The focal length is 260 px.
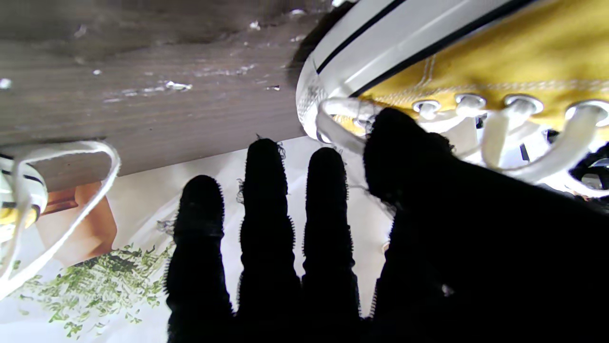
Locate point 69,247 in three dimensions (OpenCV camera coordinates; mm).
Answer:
(-325, 100, 358)

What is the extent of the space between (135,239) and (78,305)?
106mm

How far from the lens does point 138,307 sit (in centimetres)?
39.5

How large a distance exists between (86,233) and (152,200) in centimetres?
9.6

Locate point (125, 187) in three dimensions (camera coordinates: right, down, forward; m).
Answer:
(-0.277, 0.019, 0.404)

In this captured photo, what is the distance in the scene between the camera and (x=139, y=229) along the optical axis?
413 millimetres

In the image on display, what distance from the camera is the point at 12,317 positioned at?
1.035ft

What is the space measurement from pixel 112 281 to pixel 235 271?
0.192 meters

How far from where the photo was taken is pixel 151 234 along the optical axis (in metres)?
0.421

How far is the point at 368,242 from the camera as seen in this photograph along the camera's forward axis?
2.308ft

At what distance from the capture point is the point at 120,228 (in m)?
0.397

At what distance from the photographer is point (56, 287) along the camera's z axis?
1.128 ft

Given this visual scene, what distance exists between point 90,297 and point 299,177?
413 millimetres

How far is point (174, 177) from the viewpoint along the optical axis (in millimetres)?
449

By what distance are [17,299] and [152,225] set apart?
173 millimetres

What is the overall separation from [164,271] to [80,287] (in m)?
0.107

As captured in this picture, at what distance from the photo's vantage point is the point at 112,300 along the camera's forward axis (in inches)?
14.86

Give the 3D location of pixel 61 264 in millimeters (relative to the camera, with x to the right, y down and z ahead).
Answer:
(-330, 121, 350)
